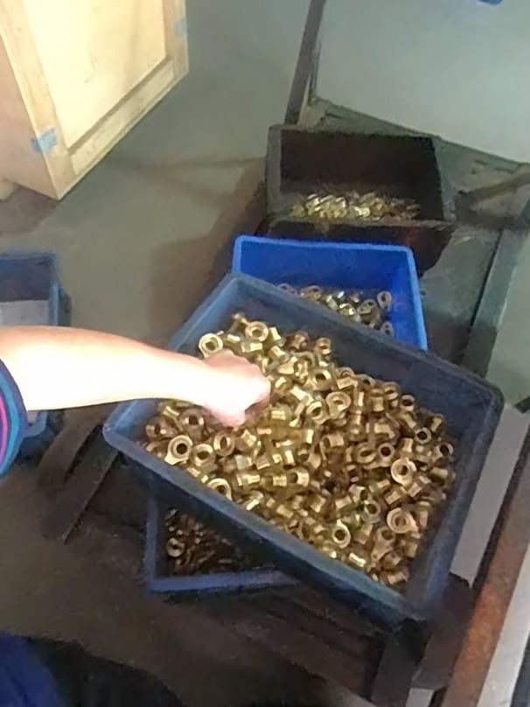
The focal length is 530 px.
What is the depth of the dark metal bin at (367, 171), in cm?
110.9
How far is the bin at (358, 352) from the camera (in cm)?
68.9
